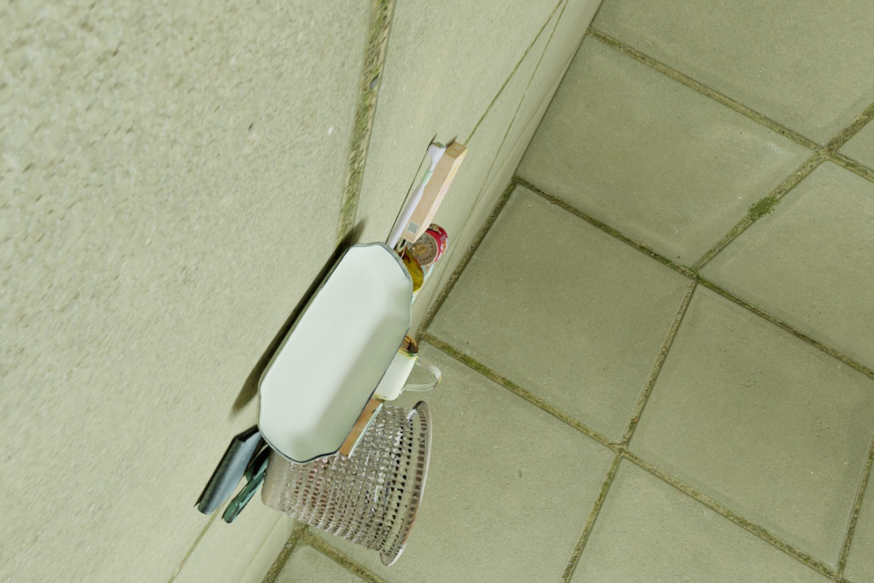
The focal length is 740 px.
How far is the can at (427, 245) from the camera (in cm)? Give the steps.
Edges: (415, 259), (445, 231)
Real span: about 7.2 cm
Span in the image = sqrt((445 - 415)^2 + (259 - 231)^2) = 41 px
Distance from the camera = focal length * real span / span in the image = 740 * 7.2 / 41 = 130.0 cm
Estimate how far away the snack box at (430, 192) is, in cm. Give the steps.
Edges: (459, 143), (409, 242)
Real span: about 17.7 cm
Span in the image = sqrt((459 - 409)^2 + (242 - 143)^2) = 111 px
Distance from the camera = focal length * real span / span in the image = 740 * 17.7 / 111 = 118.0 cm
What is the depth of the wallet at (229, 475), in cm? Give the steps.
Edges: (257, 428), (201, 512)
Real span: about 12.4 cm
Span in the image = sqrt((257 - 201)^2 + (512 - 428)^2) = 101 px
Distance from the camera = focal length * real span / span in the image = 740 * 12.4 / 101 = 90.9 cm
